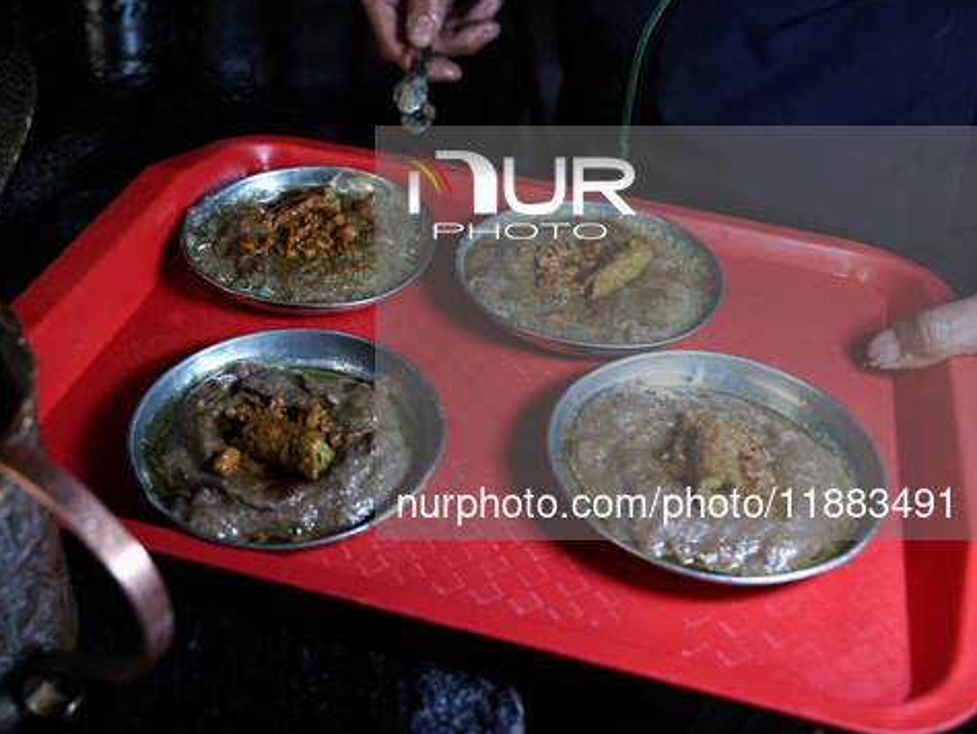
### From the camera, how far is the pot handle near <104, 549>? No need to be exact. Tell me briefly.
The camera is separated from the pot handle near <104, 549> by 42 centimetres.

